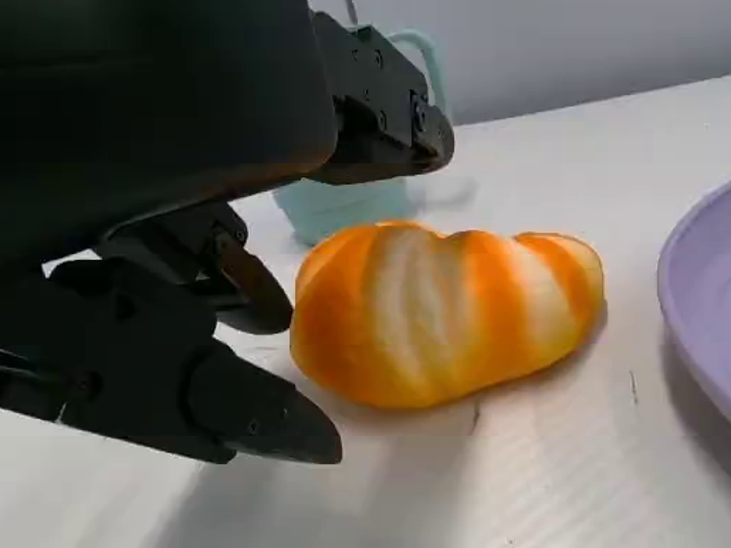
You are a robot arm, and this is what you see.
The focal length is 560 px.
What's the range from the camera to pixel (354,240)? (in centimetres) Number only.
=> 17.6
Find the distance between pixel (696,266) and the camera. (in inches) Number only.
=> 7.0
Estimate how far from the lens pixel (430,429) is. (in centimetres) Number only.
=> 17.0
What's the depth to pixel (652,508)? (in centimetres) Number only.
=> 12.8
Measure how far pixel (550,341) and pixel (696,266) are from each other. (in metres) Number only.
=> 0.054
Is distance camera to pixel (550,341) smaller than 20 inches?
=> yes
